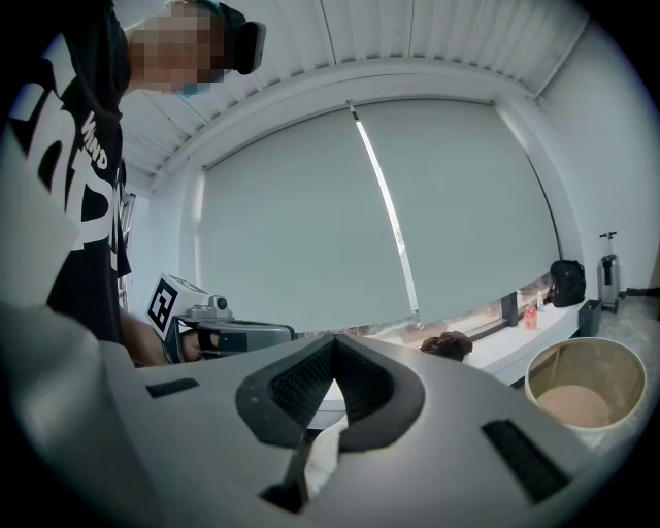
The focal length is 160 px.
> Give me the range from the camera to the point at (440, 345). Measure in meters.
0.737 meters
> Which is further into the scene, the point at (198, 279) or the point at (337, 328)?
the point at (198, 279)
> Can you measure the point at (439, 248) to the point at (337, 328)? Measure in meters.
0.824 meters
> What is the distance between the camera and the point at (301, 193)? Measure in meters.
1.078 meters
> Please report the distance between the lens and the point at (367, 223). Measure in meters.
0.970 meters
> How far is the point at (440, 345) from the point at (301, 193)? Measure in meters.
1.363 meters
